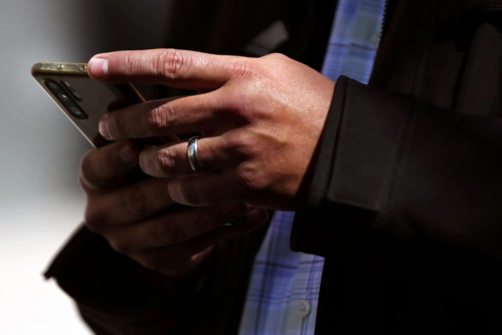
How far is the phone camera module at pixel (65, 100) away from the smartphone at pixel (87, 98)? No need to be exact. Tell me briefly.
~2 centimeters
Measure the jacket cuff at pixel (352, 168) to the silver ring at pixel (194, 155), straight line. No need to be exact. Tell me briefly.
approx 9 centimeters
Work out how far the phone camera module at pixel (65, 100) is from the camera's viewpoint. No need to be exact. Tell me briefly.
Around 37 centimeters.
Would you say the smartphone at pixel (87, 98) is behind point (333, 128), depth-wise, from the camera's view? Yes or no?
yes
How far away does point (382, 200) sit from the point where this was shot? No need to be exact. Tell me briefly.
Around 30 centimeters.
camera to the jacket cuff at pixel (352, 168) distance pls
No need to be exact. Tell me briefly.
30 centimeters from the camera.
How far does the silver ring at pixel (194, 155) lie from the point of view of this shot? No need to be exact. Tell me briefly.
Close to 32 centimeters.
